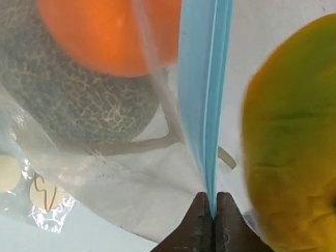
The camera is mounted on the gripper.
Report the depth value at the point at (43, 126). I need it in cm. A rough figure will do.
approx. 32 centimeters
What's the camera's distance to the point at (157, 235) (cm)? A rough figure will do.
approx. 40 centimeters
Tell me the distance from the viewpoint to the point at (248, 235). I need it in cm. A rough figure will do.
approx. 10 centimeters
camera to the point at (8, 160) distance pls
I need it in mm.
approx. 331 millimeters
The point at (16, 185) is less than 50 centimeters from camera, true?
yes
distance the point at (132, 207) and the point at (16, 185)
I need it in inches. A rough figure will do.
approx. 4 inches
